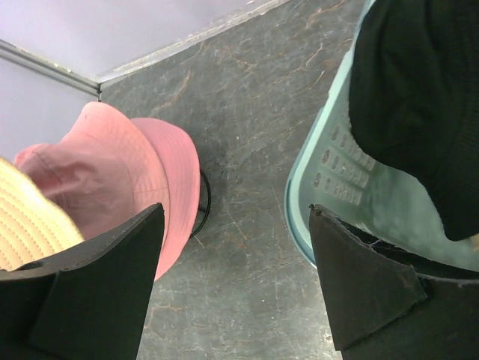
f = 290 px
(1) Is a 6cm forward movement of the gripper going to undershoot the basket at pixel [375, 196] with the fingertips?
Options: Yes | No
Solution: Yes
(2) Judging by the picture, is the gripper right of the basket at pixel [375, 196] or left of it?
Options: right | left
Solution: left
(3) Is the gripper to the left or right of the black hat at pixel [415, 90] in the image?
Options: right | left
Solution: left
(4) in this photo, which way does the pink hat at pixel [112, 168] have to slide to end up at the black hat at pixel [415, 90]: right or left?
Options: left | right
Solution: right
